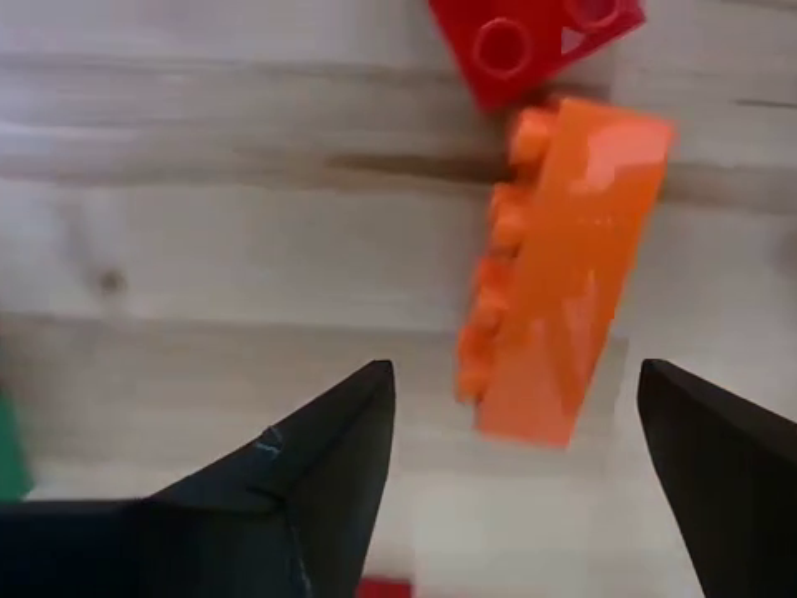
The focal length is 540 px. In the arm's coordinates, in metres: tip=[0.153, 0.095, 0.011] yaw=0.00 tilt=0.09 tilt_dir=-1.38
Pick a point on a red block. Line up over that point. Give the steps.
Red block: at (530, 40)
Where the gripper would land: (531, 386)
Gap right in the image ~ -0.001 m
Gap up in the image ~ 0.063 m
Image right, in the arm's axes = (cos(yaw), sin(yaw)) = (cos(0.00), sin(0.00)) = (1.000, 0.000)
Image up, in the arm's axes = (-sin(yaw), cos(yaw)) = (0.000, 1.000)
Move = gap right * image right + gap up * image up = -0.001 * (1.000, 0.000) + 0.063 * (0.000, 1.000) = (-0.001, 0.063) m
Target = tip + move = (0.153, 0.095) + (-0.001, 0.063) = (0.152, 0.158) m
Length of the move = sqrt((-0.001)**2 + 0.063**2) = 0.063 m
Already lined up (within 0.02 m)? 0.063 >= 0.02, so no
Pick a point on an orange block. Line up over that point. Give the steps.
Orange block: at (565, 273)
Where the gripper would land: (531, 386)
Gap right in the image ~ 0.005 m
Gap up in the image ~ 0.026 m
Image right, in the arm's axes = (cos(yaw), sin(yaw)) = (cos(0.00), sin(0.00)) = (1.000, 0.000)
Image up, in the arm's axes = (-sin(yaw), cos(yaw)) = (0.000, 1.000)
Move = gap right * image right + gap up * image up = 0.005 * (1.000, 0.000) + 0.026 * (0.000, 1.000) = (0.005, 0.026) m
Target = tip + move = (0.153, 0.095) + (0.005, 0.026) = (0.158, 0.121) m
Length of the move = sqrt(0.005**2 + 0.026**2) = 0.026 m
Already lined up (within 0.02 m)? 0.026 >= 0.02, so no
